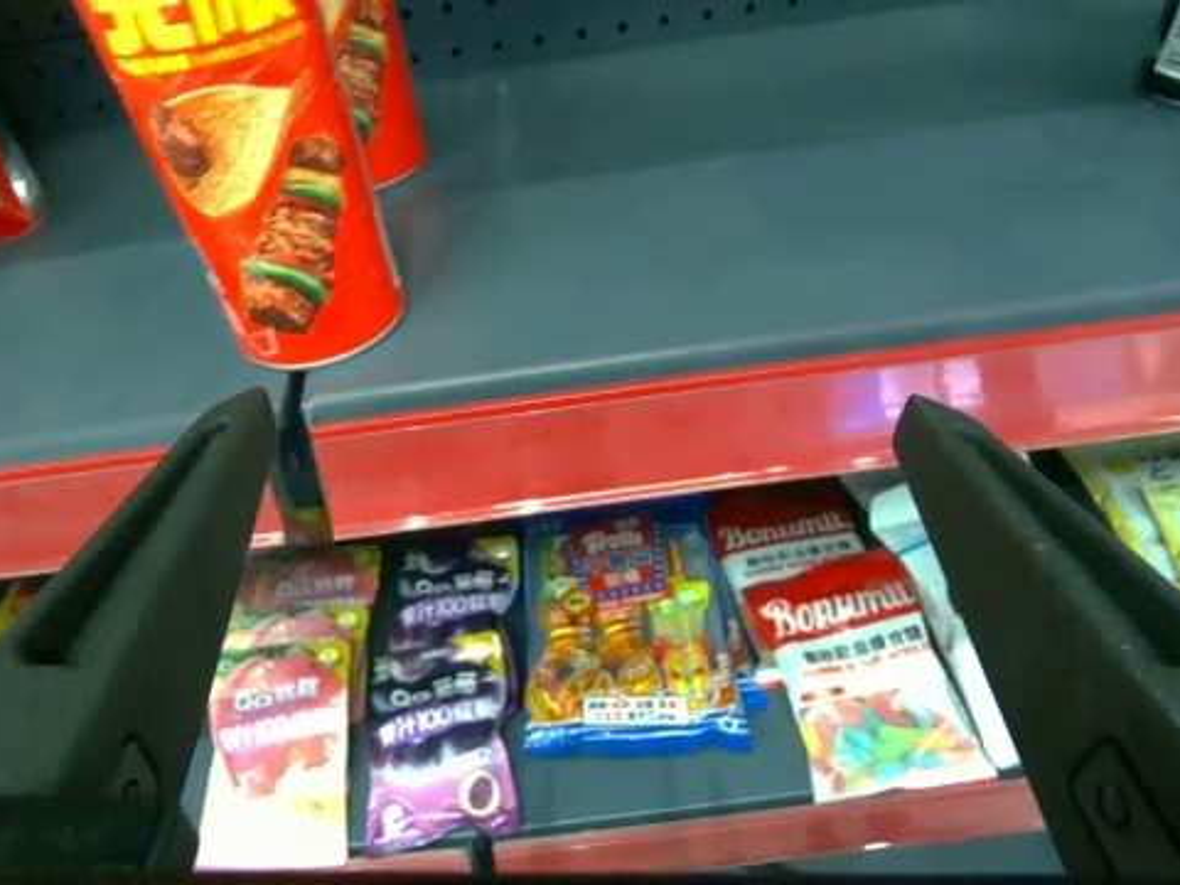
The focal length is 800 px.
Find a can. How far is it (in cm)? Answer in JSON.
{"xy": [222, 62], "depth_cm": 21.1}
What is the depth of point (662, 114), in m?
0.395
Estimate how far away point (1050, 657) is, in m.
0.091
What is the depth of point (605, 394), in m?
0.252
